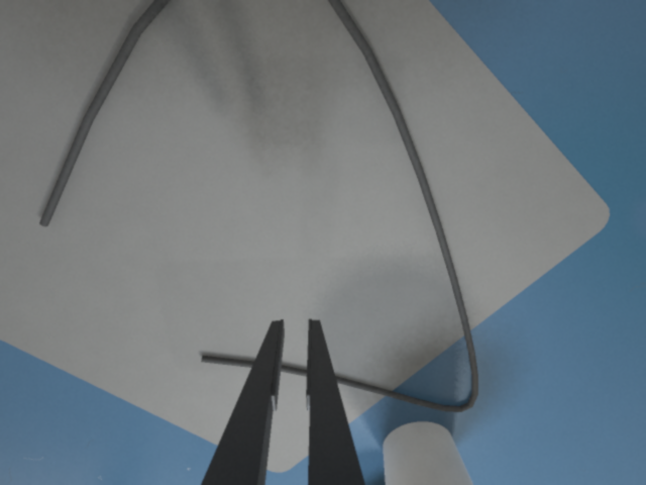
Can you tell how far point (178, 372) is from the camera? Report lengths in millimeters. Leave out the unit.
233
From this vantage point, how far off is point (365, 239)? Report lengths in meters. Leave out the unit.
0.196
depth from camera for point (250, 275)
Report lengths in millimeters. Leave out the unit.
203
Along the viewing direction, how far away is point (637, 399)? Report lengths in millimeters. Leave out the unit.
254
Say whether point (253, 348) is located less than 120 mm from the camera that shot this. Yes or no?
No.
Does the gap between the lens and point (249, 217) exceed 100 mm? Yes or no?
Yes.
